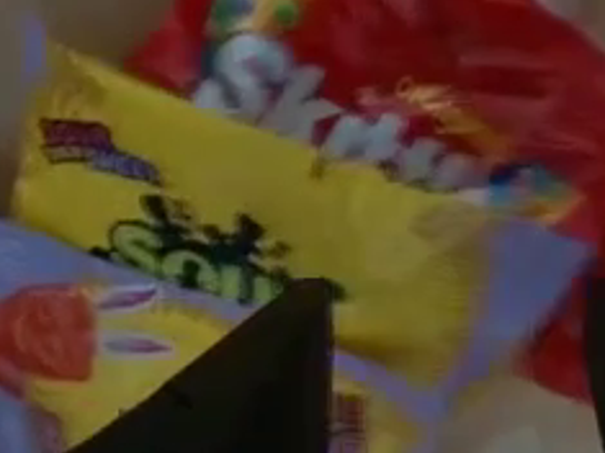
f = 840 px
[INFO] the yellow packet seen at (292,227) depth estimate (inches): 4
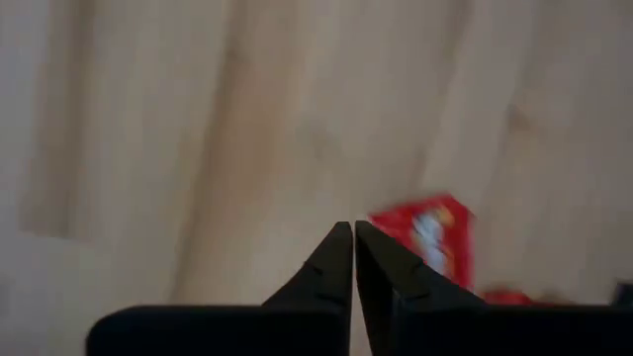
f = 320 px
[INFO] the red packet seen at (426,232) depth estimate (inches): 8
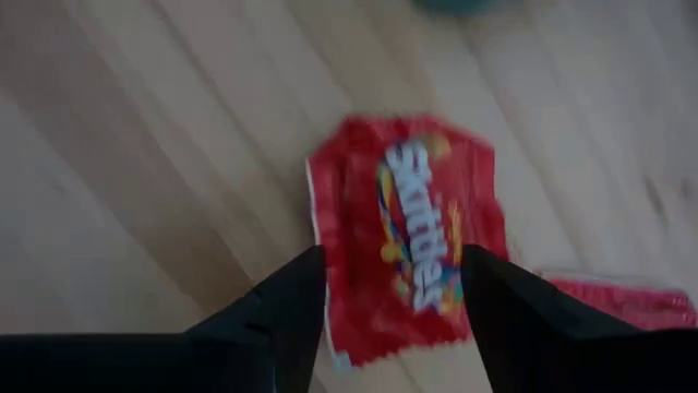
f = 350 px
[INFO] the spot at (25,86) depth estimate (inches): 4
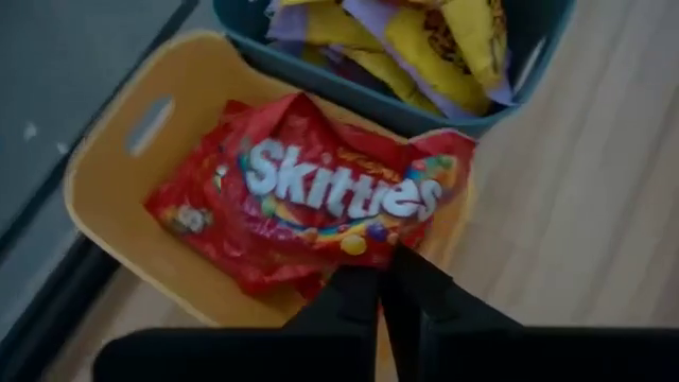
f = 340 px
[INFO] the spot at (435,185) depth estimate (inches): 4
